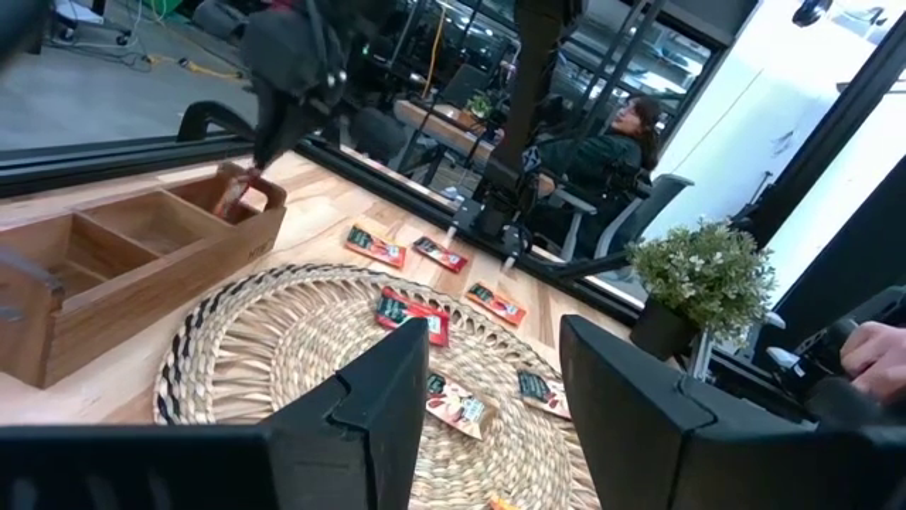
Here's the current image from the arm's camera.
**Left/right offset of the wooden divided tray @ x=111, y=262 with respect to the end effector?
a) left by 9.9 in
b) right by 9.9 in**
a)

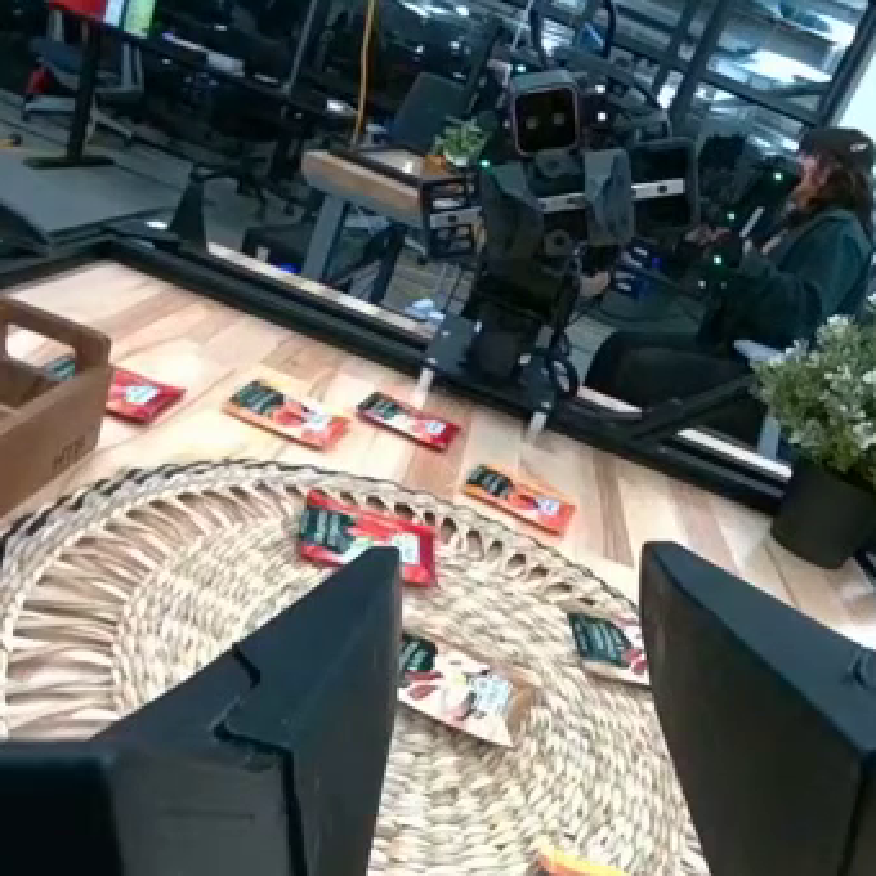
**Left/right offset of the red tea sachet @ x=338, y=532 with respect to the end effector?
a) left by 2.8 in
b) right by 2.8 in**
a)

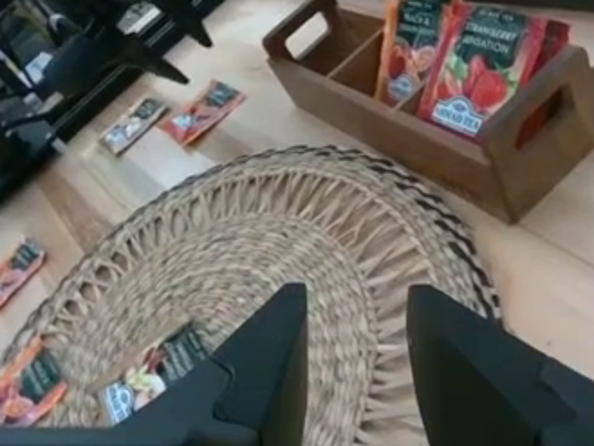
**Left/right offset of the brown wooden divided tray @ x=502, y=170 with respect to the end effector?
a) left by 3.5 in
b) right by 3.5 in**
b)

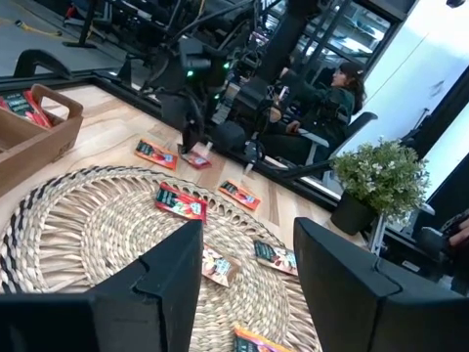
**Left/right offset of the red tea sachet @ x=173, y=200 with respect to the end effector?
a) right by 3.1 in
b) left by 3.1 in**
b)

